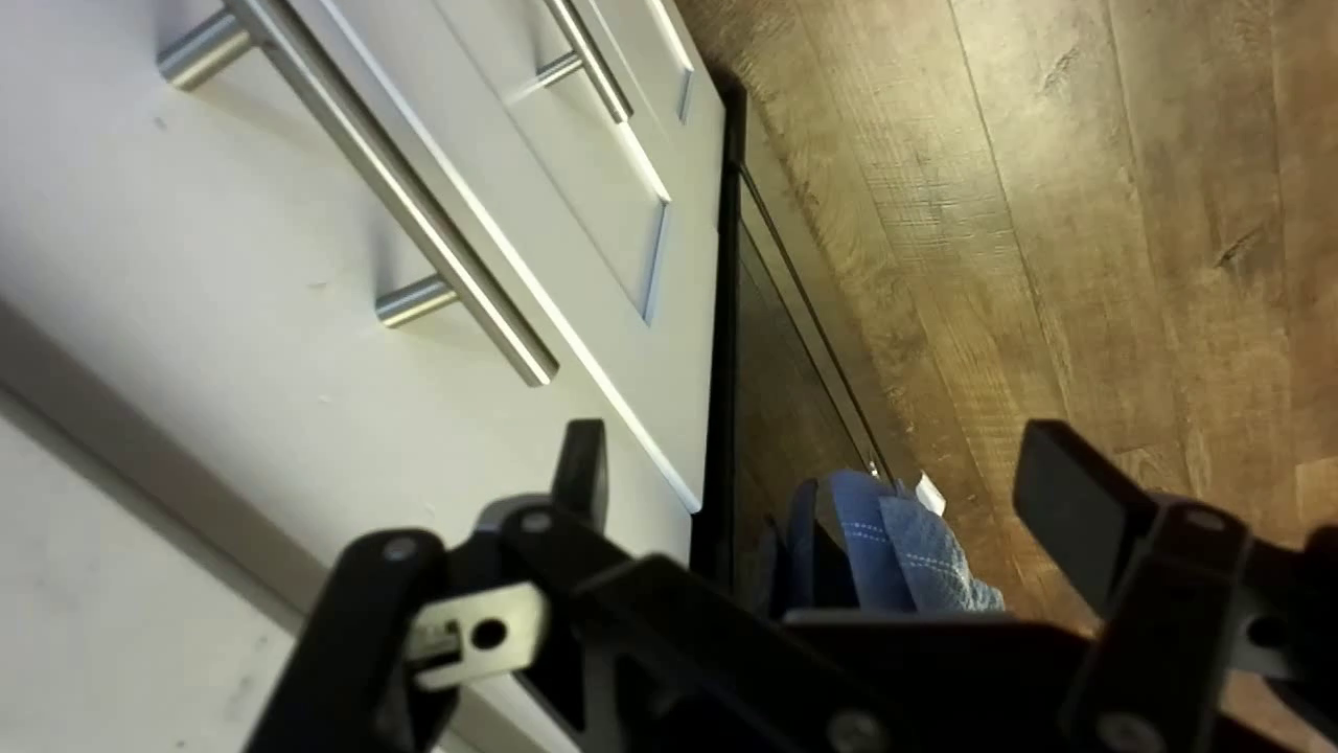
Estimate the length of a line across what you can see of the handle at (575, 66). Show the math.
Real span ≈ 3.4 cm
Opposite edges: (543, 85), (600, 52)
Span in pixels = √((600 − 543)² + (85 − 52)²) = 66 px
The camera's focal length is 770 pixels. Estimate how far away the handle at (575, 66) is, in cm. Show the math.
Depth = focal length × real span ÷ span in pixels = 770 × 3.4 ÷ 66 = 39.7 cm
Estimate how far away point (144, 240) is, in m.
0.160
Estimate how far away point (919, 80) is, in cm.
92.1
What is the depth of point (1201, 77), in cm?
89.2
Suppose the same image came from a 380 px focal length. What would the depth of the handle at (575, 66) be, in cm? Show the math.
Depth = focal length × real span ÷ span in pixels = 380 × 3.4 ÷ 66 = 19.6 cm
